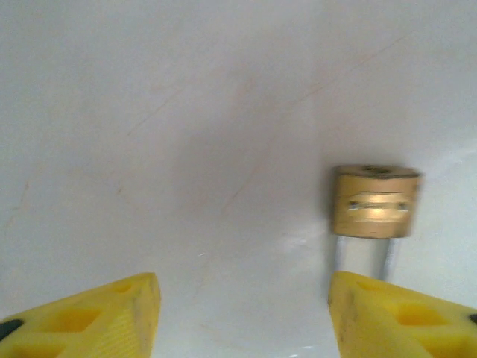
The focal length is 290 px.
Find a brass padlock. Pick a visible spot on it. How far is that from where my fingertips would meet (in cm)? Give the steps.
Where the fingertips would meet: pixel (243, 287), depth ≈ 9.4 cm
Brass padlock: pixel (375, 195), depth ≈ 10.5 cm
Ahead = object depth - fingertip depth = 10.5 - 9.4 = 1.1 cm
Right of the fingertips ≈ 4.8 cm
Down from the fingertips ≈ -2.9 cm
Total distance = √(ahead² + right² + down²) = √(1.1² + 4.8² + (-2.9)²) = 5.7 cm
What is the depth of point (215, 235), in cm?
12.9
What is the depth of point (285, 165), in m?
0.12
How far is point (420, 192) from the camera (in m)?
0.12
